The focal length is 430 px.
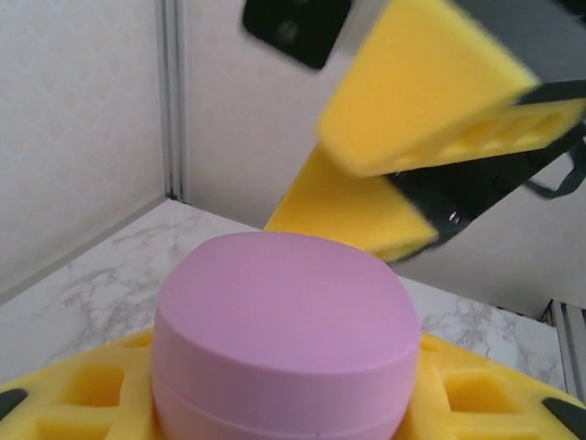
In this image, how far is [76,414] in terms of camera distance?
5.3 cm

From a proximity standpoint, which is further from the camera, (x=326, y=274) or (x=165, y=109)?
(x=165, y=109)

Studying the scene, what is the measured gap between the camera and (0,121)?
0.514 metres

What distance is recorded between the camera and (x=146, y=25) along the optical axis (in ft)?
2.293

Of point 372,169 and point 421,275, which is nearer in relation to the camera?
point 372,169

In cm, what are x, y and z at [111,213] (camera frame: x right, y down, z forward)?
(-32.9, -1.2, 76.0)

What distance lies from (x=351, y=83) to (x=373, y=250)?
0.064 meters

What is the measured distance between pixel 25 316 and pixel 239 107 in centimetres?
47.5

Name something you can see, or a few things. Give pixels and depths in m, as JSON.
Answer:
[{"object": "case", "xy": [288, 340], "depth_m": 0.050}]

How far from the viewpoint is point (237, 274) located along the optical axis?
6.3cm

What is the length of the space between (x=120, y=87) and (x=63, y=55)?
0.402ft

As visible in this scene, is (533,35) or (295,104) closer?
(533,35)

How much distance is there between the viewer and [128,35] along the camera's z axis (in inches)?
26.31

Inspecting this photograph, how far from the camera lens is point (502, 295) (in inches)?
28.72

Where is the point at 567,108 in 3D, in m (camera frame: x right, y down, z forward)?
(0.060, -0.024, 0.094)

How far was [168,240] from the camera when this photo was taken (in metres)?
0.722

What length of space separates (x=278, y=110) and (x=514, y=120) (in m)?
0.679

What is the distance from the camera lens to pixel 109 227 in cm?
74.9
